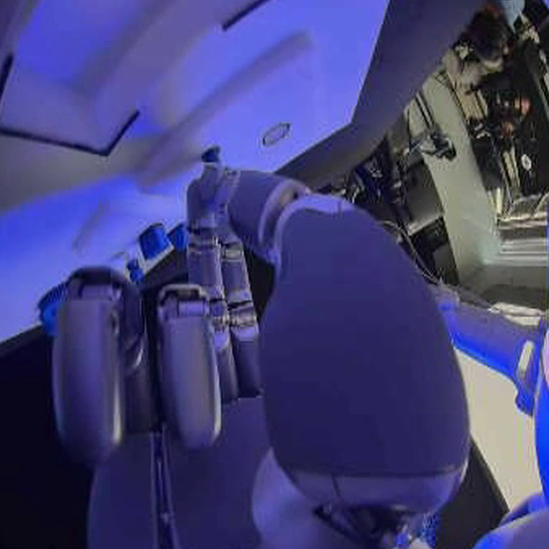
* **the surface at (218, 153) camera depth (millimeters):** 119
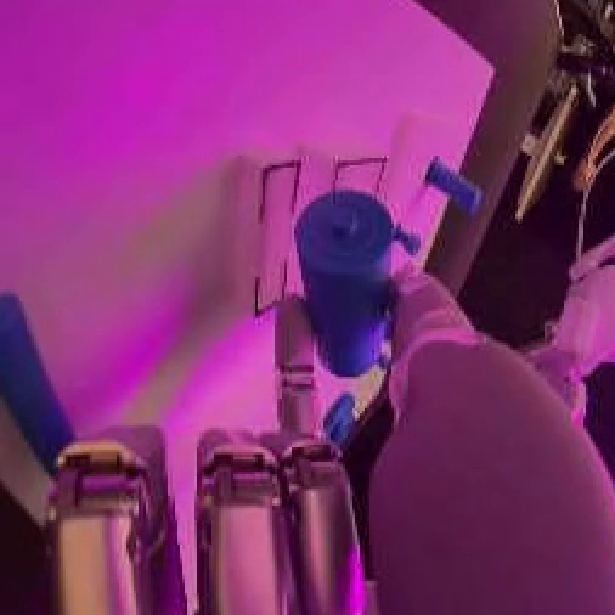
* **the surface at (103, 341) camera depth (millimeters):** 103
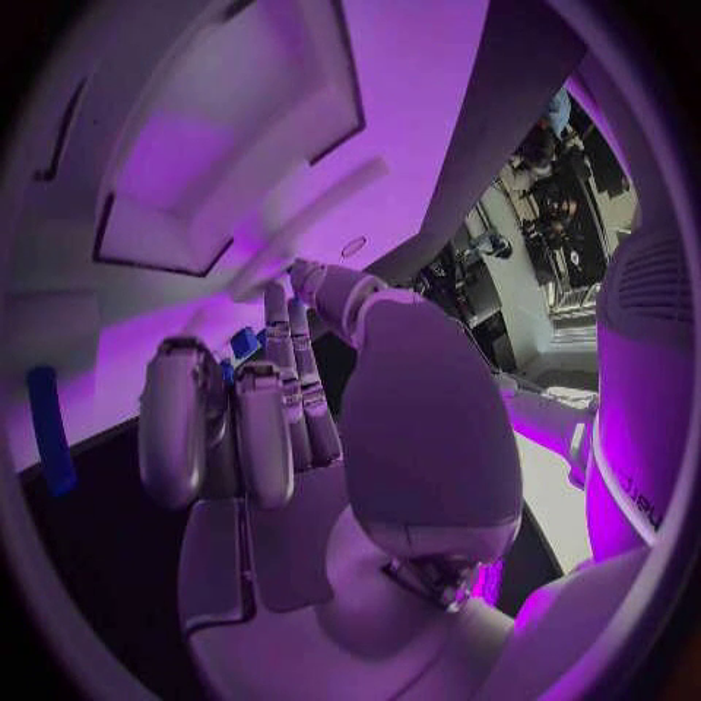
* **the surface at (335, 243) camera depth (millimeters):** 130
